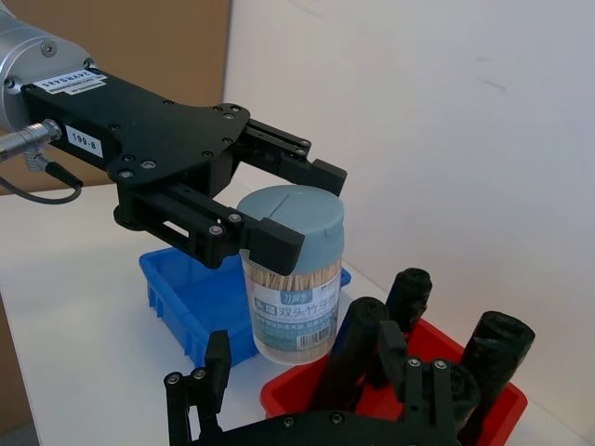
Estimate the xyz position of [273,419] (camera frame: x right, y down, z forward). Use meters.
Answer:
(-0.007, 0.061, 0.113)

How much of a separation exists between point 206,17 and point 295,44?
21.9 centimetres

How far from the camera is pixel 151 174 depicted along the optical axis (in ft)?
0.46

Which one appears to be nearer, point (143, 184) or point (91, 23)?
point (143, 184)

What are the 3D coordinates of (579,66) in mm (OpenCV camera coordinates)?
(291, -162, 373)

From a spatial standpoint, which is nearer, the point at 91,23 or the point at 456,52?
the point at 456,52

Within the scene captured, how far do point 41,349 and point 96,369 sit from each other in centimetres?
6.9

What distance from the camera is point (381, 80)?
1.780 ft

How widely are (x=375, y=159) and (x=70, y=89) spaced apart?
47.0 cm

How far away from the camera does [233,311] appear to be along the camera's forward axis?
0.51 metres

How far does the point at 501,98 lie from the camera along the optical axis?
431 millimetres

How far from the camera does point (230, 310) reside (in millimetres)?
512

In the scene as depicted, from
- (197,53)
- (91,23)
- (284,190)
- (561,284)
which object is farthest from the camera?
(197,53)

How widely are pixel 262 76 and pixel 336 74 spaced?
19.5 centimetres

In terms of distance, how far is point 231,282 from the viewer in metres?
0.56

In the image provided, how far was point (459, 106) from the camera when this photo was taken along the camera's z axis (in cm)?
46.8

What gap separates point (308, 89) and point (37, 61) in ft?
1.74

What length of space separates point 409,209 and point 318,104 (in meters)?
0.25

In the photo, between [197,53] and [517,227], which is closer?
[517,227]

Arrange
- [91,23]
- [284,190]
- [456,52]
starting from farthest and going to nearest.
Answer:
[91,23] > [456,52] > [284,190]

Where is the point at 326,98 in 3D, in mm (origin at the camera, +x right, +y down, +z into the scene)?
(52, -214, 626)

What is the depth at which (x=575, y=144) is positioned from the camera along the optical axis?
38.7 cm

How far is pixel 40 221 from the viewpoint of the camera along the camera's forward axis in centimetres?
59.4
